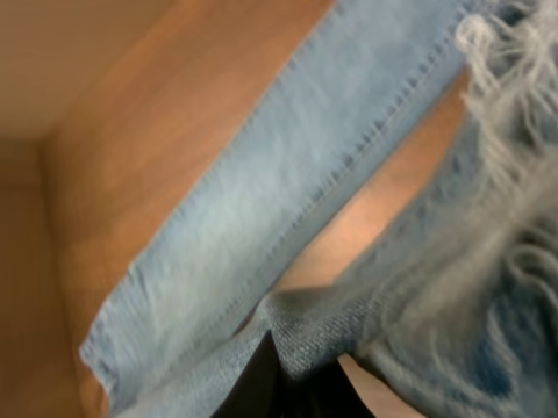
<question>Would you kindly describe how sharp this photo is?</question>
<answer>Rather blurry and soft</answer>
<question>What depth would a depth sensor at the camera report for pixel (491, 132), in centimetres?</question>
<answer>28.4 cm</answer>
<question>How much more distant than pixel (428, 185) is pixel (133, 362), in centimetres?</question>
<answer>37.8 cm</answer>
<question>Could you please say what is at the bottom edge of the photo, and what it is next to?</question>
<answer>The dark gripper tips are at the bottom edge, right next to the fabric.</answer>
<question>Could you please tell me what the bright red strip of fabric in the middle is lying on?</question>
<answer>The strip of fabric is light blue rather than red, and it lies on a brown, wood-like surface.</answer>
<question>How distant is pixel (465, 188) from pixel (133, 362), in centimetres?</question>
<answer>65.2 cm</answer>
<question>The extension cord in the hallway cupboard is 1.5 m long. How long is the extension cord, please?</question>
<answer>1.5 m</answer>
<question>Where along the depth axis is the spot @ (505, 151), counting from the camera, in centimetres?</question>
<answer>27.7 cm</answer>
